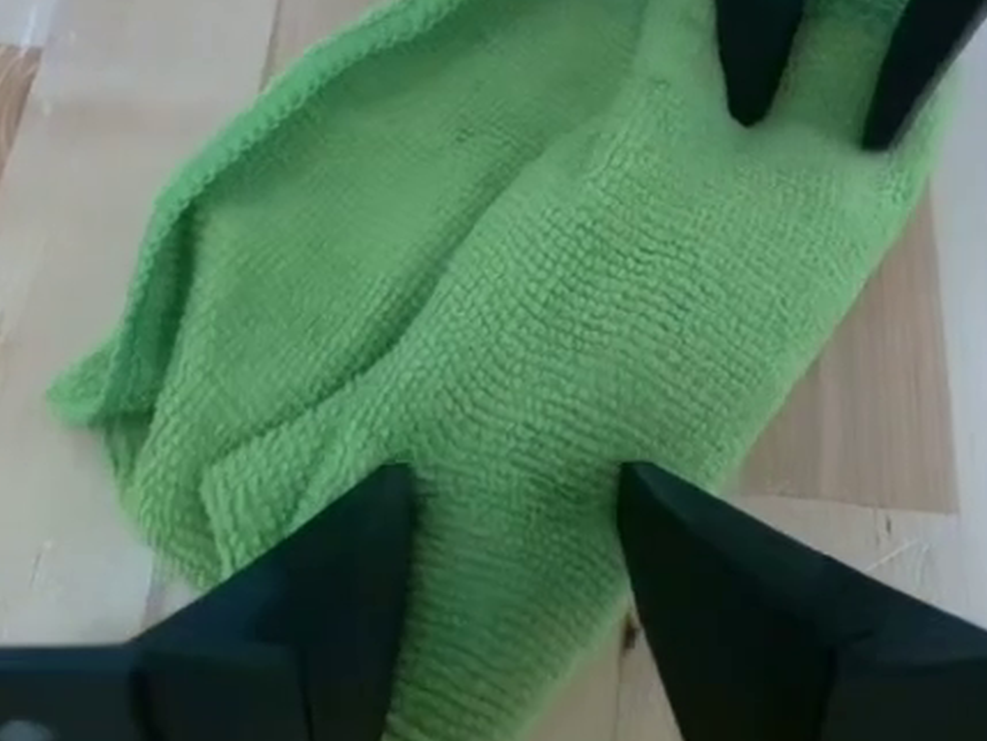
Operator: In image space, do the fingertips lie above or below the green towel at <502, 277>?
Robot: Below.
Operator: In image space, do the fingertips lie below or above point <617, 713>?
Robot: Above.
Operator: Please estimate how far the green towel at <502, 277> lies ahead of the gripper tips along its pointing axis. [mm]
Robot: 25
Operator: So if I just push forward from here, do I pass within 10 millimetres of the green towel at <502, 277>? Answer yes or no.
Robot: No.
